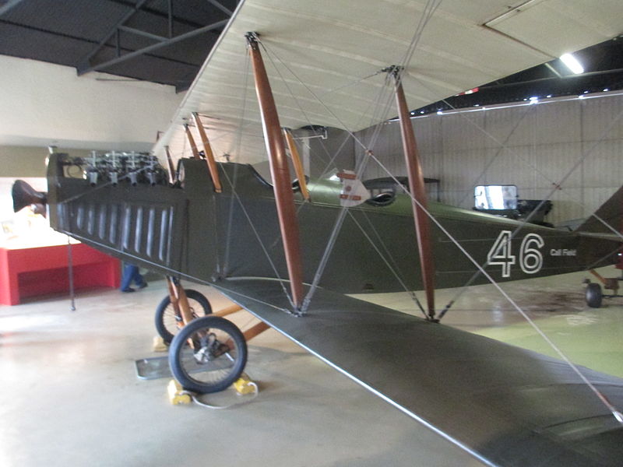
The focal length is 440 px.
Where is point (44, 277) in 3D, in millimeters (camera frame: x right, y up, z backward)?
(-4828, -796, -8000)

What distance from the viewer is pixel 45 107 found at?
828 centimetres

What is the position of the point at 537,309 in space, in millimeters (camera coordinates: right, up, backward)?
(2909, -976, -5684)

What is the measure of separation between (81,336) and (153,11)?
21.1ft

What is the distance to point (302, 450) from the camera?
253cm

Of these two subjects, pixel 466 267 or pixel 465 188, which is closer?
pixel 466 267

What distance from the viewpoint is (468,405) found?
1413 millimetres

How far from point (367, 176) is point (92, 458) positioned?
12.3 meters

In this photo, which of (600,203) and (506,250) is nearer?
(506,250)

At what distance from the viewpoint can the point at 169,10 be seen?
779cm

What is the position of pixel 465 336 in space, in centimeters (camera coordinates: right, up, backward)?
(80, -53, -229)

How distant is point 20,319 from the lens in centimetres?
598

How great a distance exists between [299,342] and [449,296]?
17.1ft

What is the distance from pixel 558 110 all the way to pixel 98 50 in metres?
10.5

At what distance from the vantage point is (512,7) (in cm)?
235

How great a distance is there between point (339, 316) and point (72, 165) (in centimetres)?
265

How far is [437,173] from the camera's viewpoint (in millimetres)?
12680

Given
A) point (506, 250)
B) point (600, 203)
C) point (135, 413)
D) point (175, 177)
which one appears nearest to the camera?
point (135, 413)

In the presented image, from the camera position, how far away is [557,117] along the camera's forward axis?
1079 centimetres

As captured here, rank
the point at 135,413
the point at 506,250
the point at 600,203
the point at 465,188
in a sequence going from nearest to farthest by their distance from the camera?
the point at 135,413, the point at 506,250, the point at 600,203, the point at 465,188

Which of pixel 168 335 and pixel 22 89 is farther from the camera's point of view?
pixel 22 89

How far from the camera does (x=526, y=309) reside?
224 inches

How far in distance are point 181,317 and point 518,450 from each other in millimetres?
3628
